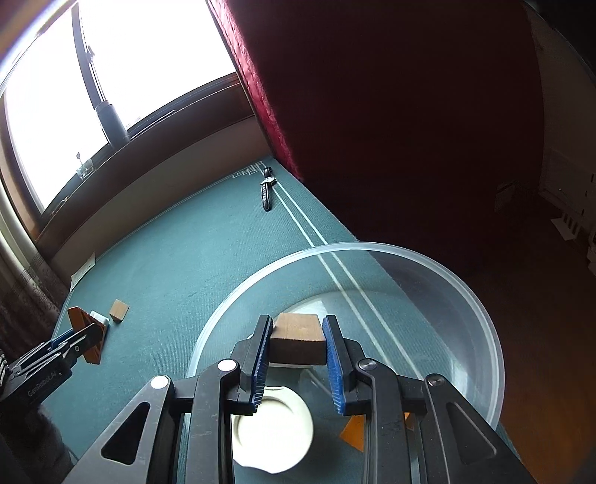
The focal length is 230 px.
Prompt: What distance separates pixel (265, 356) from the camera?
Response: From the lens, pixel (265, 356) is about 9 centimetres away.

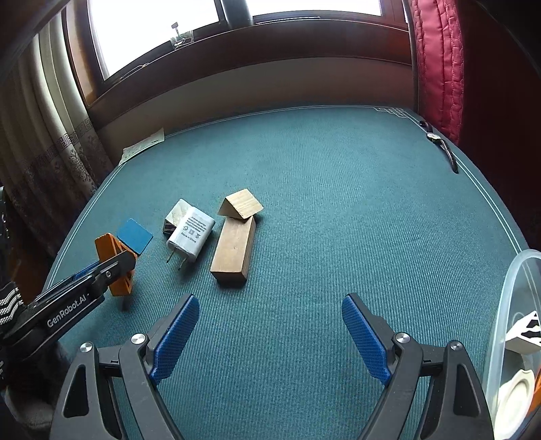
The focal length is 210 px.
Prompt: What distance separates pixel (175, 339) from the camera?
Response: From the lens, pixel (175, 339) is about 8 centimetres away.

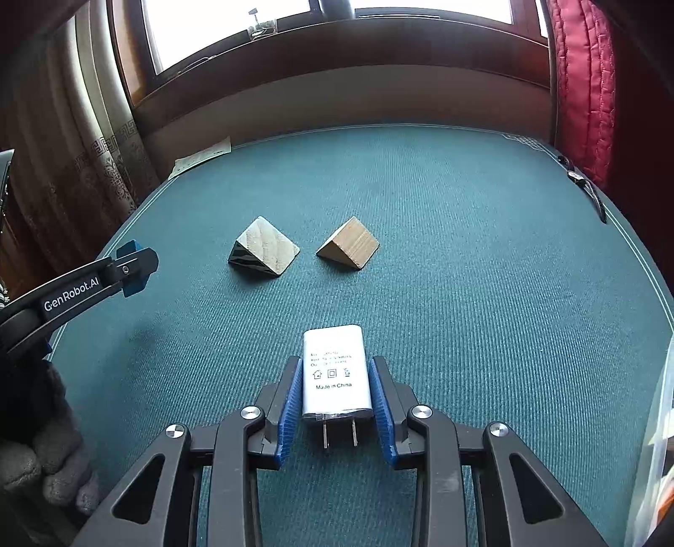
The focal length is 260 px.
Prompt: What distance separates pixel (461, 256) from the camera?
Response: From the lens, pixel (461, 256) is about 17 centimetres away.

